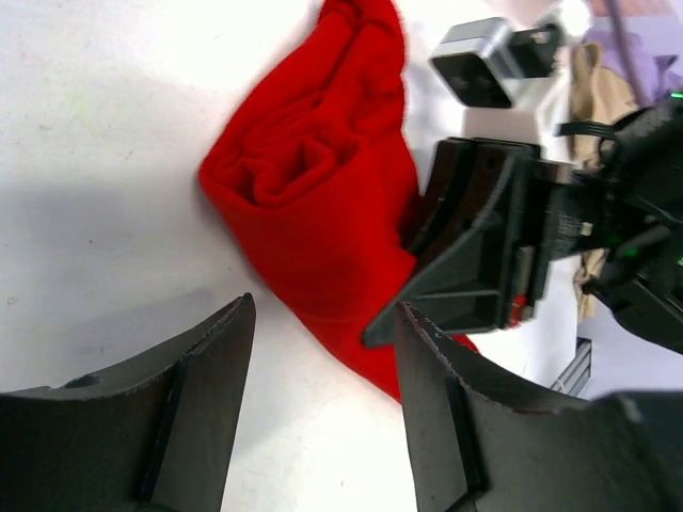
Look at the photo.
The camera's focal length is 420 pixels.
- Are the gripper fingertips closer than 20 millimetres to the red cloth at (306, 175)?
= No
